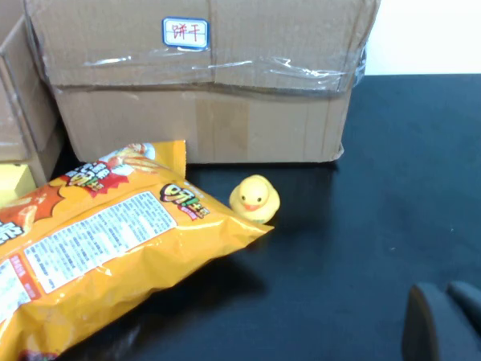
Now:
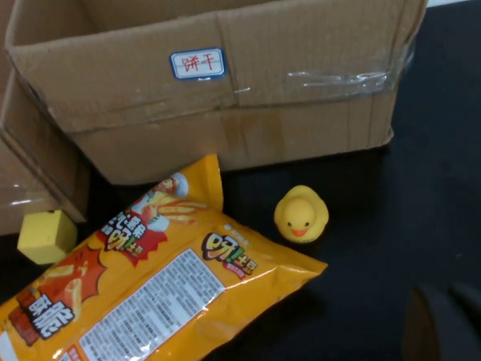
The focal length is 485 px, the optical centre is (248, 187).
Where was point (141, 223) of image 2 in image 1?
[106, 168]
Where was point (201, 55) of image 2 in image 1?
[190, 24]
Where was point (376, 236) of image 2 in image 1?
[320, 227]
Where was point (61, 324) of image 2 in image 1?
[8, 238]
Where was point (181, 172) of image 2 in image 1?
[151, 143]
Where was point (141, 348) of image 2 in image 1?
[85, 261]
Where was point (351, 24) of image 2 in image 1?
[316, 19]
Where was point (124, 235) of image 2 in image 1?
[88, 175]
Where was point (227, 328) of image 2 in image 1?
[172, 266]
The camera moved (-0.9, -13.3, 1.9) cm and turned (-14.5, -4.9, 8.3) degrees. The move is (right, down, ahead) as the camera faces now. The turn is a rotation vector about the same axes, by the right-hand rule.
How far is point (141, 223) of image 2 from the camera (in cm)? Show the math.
In image 1: (106, 168)
Lens distortion: small
Without the rotation = (106, 168) rotated by (14.5, 4.9, -8.3) degrees = (135, 62)
Parallax in y = 62 - 223 = -161 px
Pixels from centre = 62 - 187 = -125 px
Depth = (focal length × move down - pixels from centre × move ahead) / parallax = (485 × (-13.3) - (-125) × 1.9) / (-161) = (-6450.5 - (-237.5)) / (-161) = -6213 / (-161) = 38.6 cm
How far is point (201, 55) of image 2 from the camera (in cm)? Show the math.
In image 1: (190, 24)
Lens distortion: small
Without the rotation = (190, 24) rotated by (14.5, 4.9, -8.3) degrees = (192, -117)
Parallax in y = -117 - 55 = -172 px
Pixels from centre = -117 - 187 = -304 px
Depth = (focal length × move down - pixels from centre × move ahead) / parallax = (485 × (-13.3) - (-304) × 1.9) / (-172) = (-6450.5 - (-577.6)) / (-172) = -5872.9 / (-172) = 34.1 cm
